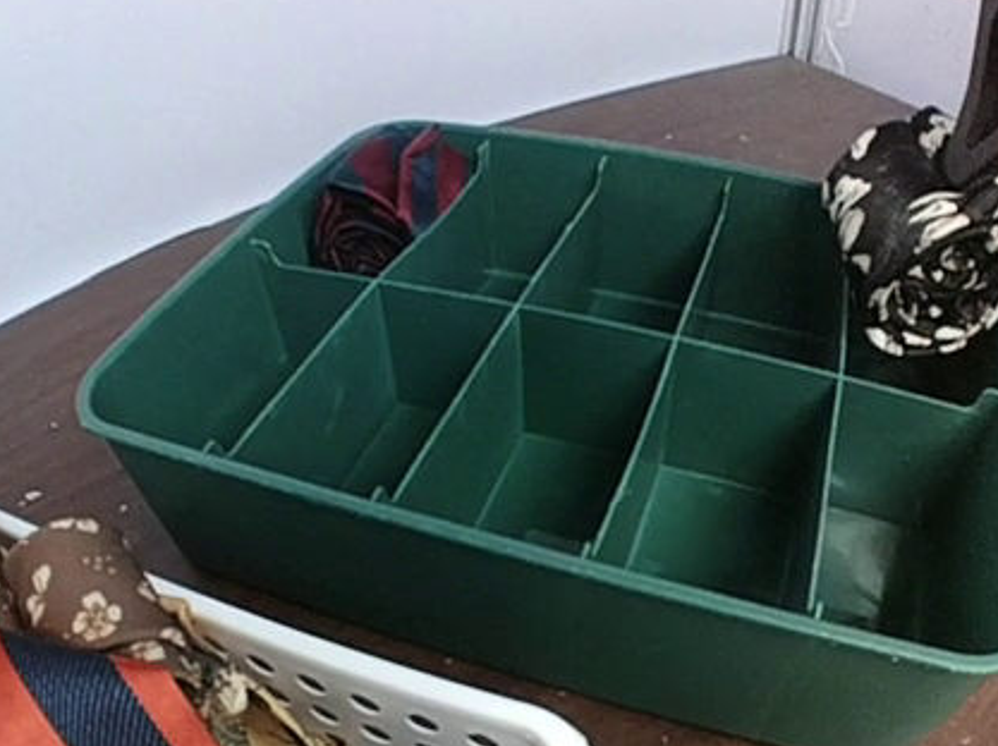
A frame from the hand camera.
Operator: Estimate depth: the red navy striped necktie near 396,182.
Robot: Measured from the camera, the red navy striped necktie near 396,182 is 329 millimeters away.
